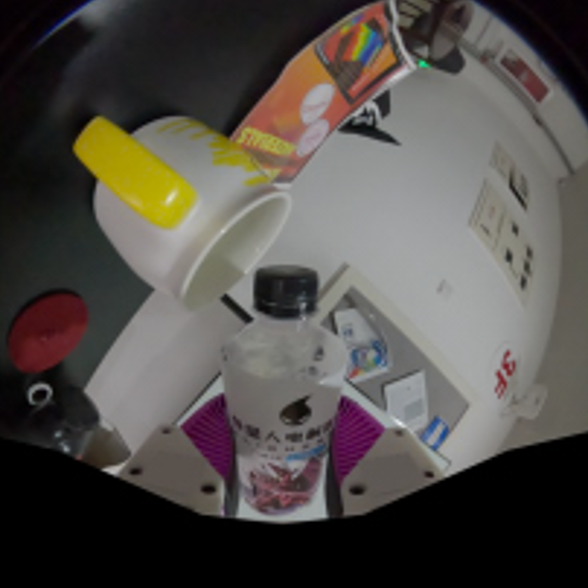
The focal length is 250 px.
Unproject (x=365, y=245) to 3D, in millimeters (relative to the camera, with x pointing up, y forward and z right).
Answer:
(207, 1061, 310)

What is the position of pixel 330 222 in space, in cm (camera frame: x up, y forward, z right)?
(30.5, 105.6, 15.8)

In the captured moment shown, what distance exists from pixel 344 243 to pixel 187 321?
0.728 m

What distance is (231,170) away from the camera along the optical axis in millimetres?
94

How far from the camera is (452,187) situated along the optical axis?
115.9 cm

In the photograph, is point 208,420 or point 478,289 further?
point 478,289

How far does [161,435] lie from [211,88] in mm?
190

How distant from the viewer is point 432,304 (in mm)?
1068

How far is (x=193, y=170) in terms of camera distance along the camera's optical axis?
8.5 centimetres

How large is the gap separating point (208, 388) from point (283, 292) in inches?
19.52

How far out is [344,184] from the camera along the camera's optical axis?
1086mm

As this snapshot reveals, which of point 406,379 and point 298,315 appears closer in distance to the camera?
point 298,315

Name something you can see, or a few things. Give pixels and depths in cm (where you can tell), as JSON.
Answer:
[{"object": "yellow handle", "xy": [138, 173], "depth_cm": 5.8}, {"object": "black cap", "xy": [289, 289], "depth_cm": 9.6}, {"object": "white table", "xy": [438, 318], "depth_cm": 106.4}, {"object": "colourful printed box", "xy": [336, 80], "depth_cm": 19.5}, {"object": "clear water bottle", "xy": [280, 406]}, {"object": "wall socket plate", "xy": [510, 245]}]

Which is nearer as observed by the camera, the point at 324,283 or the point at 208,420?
the point at 208,420

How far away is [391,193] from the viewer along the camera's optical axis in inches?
43.61

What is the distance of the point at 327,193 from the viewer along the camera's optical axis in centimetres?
107.2

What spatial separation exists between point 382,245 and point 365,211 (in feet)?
0.580

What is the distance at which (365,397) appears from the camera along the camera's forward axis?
57.3 centimetres
